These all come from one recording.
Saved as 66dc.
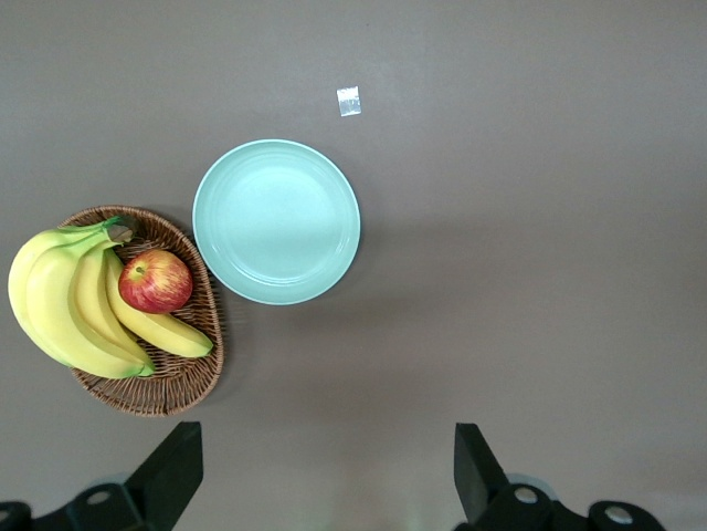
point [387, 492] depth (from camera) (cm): 64.6
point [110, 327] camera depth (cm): 49.4
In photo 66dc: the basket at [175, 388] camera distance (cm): 57.6
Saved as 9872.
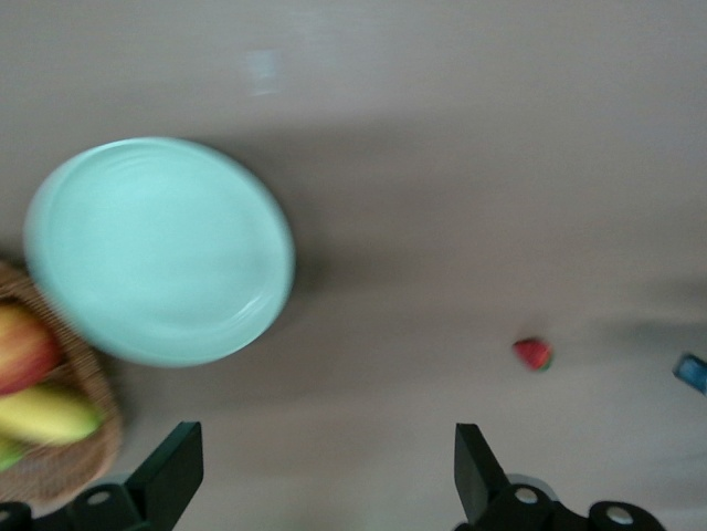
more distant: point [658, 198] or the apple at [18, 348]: point [658, 198]
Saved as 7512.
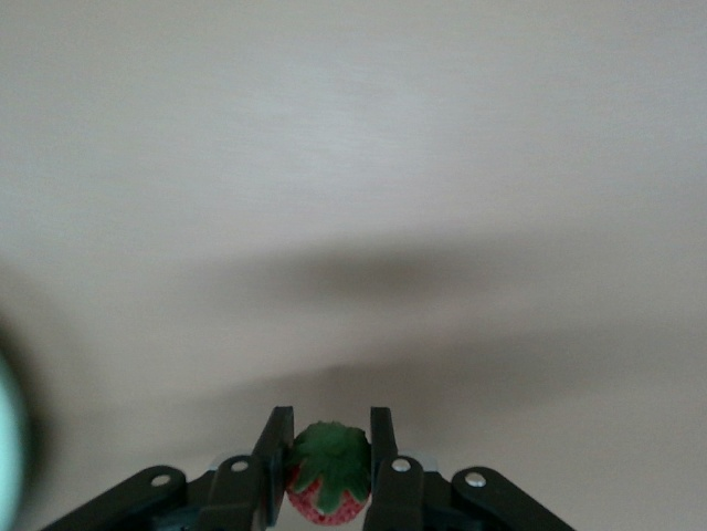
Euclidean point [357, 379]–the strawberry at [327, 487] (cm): 9.5
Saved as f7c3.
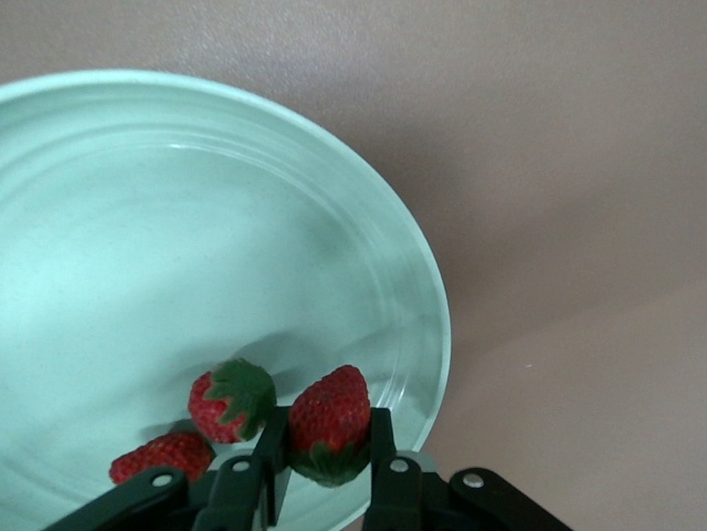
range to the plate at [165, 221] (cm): 14.9
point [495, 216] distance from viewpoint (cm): 17.4
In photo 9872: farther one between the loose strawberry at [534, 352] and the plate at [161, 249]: loose strawberry
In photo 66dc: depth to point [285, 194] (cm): 51.7
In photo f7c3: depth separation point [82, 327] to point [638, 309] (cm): 4.6
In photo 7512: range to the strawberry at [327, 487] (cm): 12.9
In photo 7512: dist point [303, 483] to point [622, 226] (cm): 18.7
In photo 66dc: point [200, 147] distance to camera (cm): 50.7
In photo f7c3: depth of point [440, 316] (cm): 15.6
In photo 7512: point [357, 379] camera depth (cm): 22.3
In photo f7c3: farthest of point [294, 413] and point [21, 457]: point [21, 457]
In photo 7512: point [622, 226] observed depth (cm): 20.8
